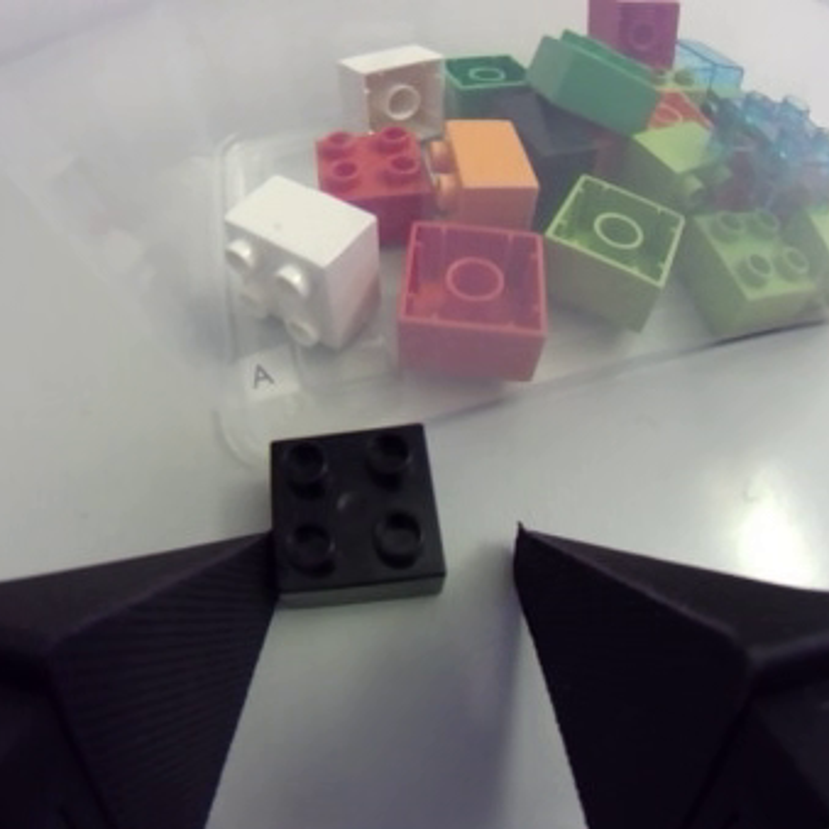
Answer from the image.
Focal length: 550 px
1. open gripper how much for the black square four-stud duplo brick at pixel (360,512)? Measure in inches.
1.2 in
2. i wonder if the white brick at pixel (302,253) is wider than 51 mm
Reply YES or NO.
NO
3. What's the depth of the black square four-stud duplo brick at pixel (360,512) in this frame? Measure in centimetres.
10.3 cm
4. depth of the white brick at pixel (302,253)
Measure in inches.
4.4 in
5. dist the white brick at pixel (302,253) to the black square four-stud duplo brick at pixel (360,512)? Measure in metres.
0.055 m
